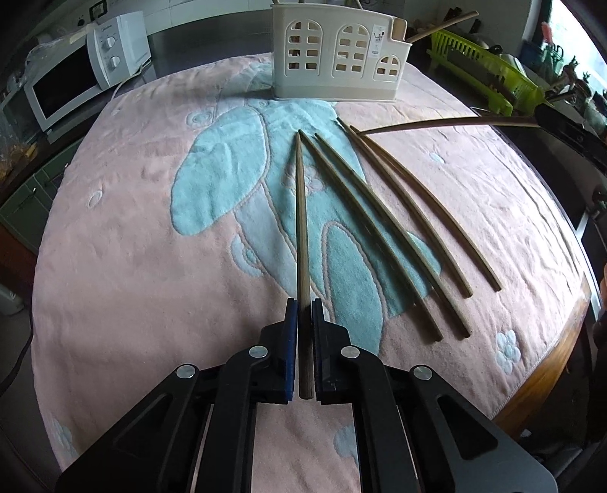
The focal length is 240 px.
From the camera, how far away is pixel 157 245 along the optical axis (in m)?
0.162

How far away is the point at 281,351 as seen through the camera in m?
0.081

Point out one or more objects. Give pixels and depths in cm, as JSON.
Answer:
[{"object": "wooden chopstick", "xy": [301, 227], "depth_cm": 16.3}]

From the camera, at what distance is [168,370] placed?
119mm

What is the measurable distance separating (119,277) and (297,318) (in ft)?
0.488

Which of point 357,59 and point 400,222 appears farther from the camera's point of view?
point 357,59

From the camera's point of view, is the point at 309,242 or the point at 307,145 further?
the point at 307,145

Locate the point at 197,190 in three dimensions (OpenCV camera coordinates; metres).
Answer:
(-0.094, -0.049, 0.190)

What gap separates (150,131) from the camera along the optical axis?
241 millimetres

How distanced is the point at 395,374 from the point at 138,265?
0.606 ft

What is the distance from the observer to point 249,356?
0.248 ft

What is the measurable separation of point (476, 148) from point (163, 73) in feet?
2.524

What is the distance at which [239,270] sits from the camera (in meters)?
0.158

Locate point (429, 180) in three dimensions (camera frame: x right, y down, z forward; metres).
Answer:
(0.132, -0.070, 0.216)

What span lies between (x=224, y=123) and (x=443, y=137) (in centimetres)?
29.5

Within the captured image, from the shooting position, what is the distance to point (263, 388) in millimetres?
67

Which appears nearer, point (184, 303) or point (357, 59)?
point (184, 303)

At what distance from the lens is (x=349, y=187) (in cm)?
20.1
